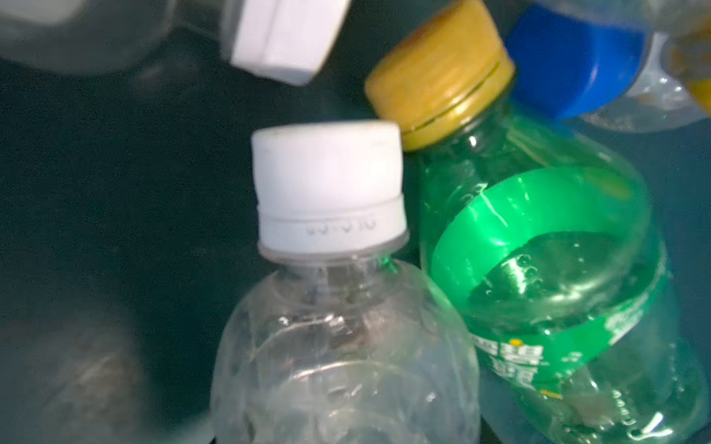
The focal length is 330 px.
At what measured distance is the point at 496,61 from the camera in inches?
2.80

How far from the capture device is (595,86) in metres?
0.080

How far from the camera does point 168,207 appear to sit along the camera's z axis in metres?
0.087

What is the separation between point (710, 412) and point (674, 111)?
0.337m

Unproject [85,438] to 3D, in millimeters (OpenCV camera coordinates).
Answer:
(-76, 57, 90)

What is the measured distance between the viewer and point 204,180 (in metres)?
0.089

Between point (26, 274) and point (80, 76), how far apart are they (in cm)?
4.6

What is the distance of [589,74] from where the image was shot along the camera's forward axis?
0.078m

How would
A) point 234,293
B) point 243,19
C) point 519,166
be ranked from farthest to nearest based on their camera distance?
point 234,293 > point 519,166 > point 243,19

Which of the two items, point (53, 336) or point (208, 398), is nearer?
point (53, 336)

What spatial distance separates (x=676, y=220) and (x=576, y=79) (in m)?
0.176

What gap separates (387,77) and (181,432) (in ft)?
0.373

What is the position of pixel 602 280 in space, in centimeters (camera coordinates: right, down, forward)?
(5.8, 1.3, 7.8)

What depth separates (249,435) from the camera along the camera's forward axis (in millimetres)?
62

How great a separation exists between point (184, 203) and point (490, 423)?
16.7cm

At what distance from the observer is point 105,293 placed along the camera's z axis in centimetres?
8.5

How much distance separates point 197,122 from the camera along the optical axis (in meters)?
0.085

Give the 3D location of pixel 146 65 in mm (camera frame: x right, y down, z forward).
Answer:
(-51, -35, 78)

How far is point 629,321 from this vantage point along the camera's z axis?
0.082 metres

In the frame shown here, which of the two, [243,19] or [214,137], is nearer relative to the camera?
[243,19]

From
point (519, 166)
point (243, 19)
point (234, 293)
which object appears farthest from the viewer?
point (234, 293)

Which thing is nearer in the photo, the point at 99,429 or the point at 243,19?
the point at 243,19

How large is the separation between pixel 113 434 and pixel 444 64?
0.417 ft
